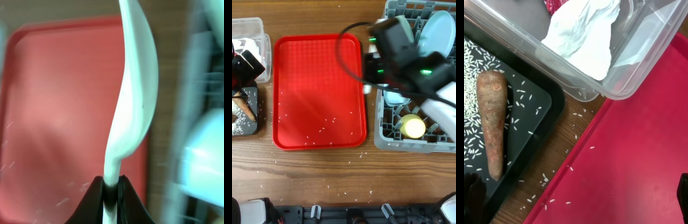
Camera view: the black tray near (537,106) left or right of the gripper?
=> The side of the gripper that the black tray near (537,106) is on is the left.
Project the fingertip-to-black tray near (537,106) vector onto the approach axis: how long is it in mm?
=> Measured along the approach axis, the fingertips are short of the black tray near (537,106) by 163 millimeters.
